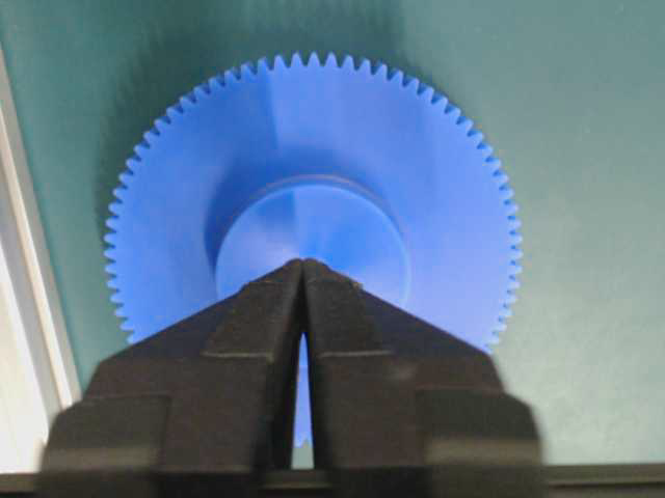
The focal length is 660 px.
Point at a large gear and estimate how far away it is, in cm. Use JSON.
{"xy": [312, 196], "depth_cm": 18.5}
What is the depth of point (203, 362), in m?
0.097
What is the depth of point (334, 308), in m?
0.122
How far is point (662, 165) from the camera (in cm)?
20.6
